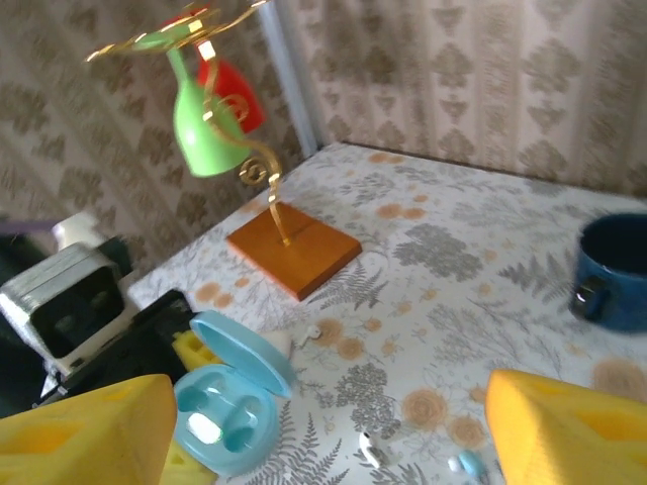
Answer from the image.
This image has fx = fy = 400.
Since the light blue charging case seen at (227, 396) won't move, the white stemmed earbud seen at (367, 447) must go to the left in the image to meet it.
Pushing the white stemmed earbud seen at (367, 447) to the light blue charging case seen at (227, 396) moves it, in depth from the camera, closer
